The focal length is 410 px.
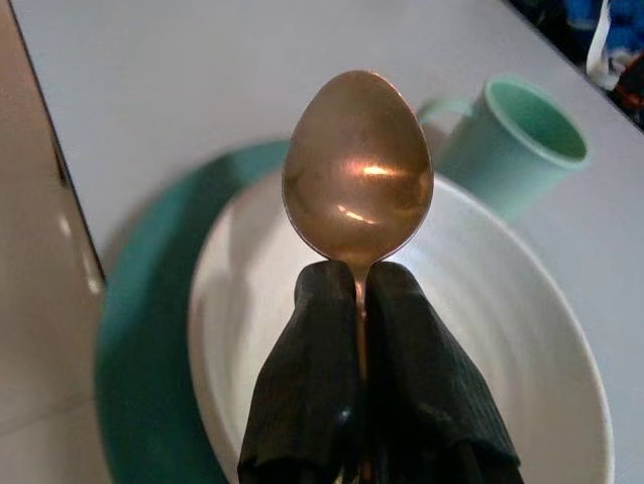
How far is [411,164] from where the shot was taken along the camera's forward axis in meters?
0.121

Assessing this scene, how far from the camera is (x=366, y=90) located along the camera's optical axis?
126 mm

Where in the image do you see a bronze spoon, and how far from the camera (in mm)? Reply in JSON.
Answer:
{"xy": [359, 166], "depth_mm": 121}

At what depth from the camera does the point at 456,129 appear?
0.955 feet

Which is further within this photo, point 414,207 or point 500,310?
point 500,310

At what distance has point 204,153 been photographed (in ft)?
0.754

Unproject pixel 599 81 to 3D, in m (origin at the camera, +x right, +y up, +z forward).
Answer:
(0.432, 0.250, 0.632)

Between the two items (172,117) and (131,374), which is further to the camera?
(172,117)

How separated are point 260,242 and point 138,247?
0.169 ft

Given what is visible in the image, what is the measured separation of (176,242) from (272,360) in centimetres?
12.6

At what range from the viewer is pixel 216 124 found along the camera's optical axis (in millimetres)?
247

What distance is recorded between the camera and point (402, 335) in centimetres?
6.9

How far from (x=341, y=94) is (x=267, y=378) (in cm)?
9.1

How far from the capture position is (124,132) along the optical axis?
0.721 ft

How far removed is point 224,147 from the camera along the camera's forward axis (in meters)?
0.238

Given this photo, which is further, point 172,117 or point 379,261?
point 172,117

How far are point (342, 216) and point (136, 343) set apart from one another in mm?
88

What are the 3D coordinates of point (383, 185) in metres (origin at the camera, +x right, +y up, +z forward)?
(0.018, 0.016, 0.120)
